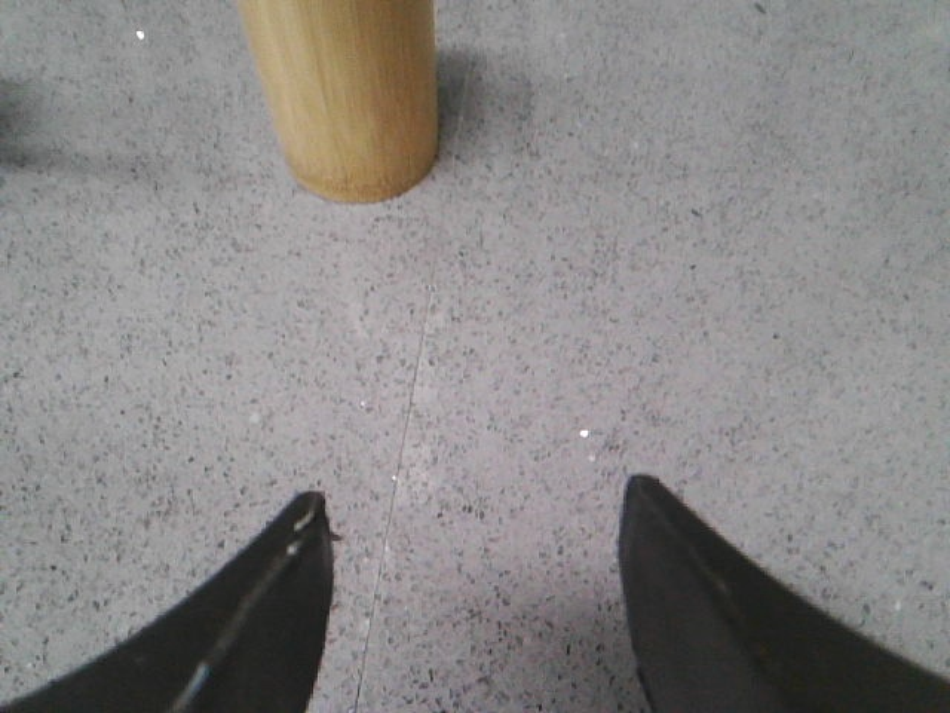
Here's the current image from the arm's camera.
If I wanted my jaws lined up with the bamboo cylinder, how far would I slide sideways? [cm]
=> Left 5.6cm
Tell me the distance from the viewpoint to the bamboo cylinder. [cm]
=> 29.7cm
